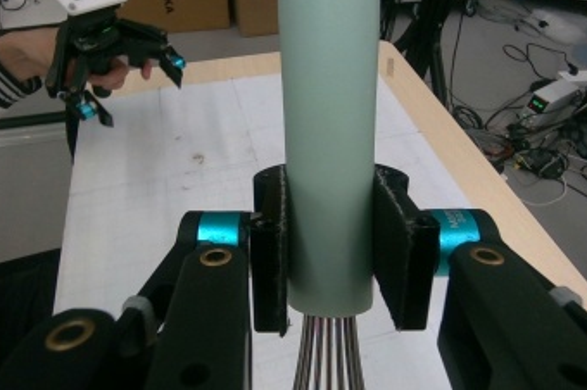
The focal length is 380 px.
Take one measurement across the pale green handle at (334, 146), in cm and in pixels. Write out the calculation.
Physical size ≈ 2.1 cm
Opposite edges: (287, 146), (373, 146)
Apparent size = 373 - 287 = 86 px
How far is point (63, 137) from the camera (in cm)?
142.2
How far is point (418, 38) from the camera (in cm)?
142.6
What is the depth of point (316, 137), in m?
0.088
